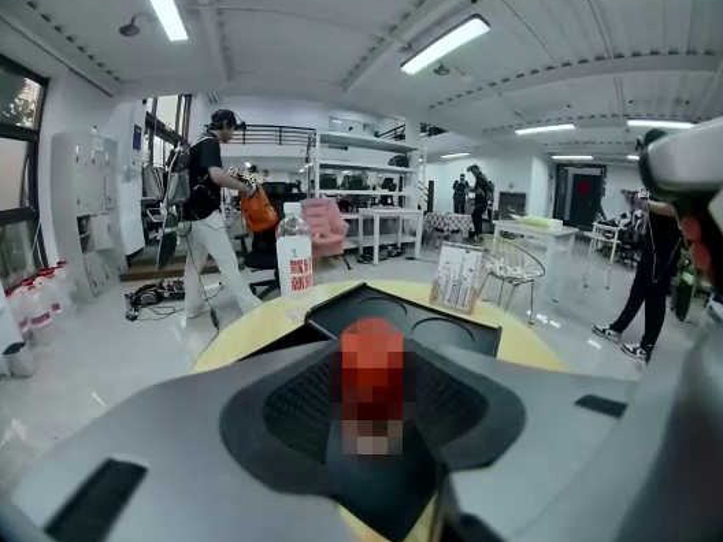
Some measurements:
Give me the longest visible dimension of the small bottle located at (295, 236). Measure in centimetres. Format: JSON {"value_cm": 17.5}
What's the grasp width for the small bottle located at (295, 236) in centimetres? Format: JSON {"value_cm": 6.2}
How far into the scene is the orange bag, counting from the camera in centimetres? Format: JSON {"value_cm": 161.4}
